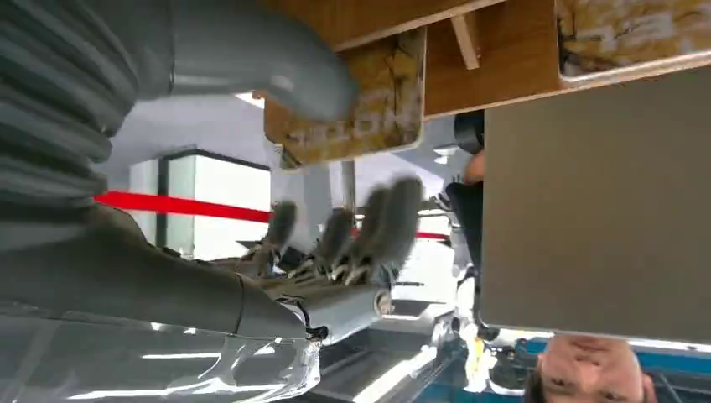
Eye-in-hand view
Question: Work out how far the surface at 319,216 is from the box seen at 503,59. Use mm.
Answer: 1334 mm

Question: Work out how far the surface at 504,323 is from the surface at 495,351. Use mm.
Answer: 1901 mm

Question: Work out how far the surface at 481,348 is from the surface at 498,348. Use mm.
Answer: 92 mm

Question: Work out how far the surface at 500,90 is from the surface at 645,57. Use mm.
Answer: 50 mm

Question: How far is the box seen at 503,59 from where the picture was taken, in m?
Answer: 0.125 m

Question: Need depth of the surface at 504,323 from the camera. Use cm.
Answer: 22.7 cm

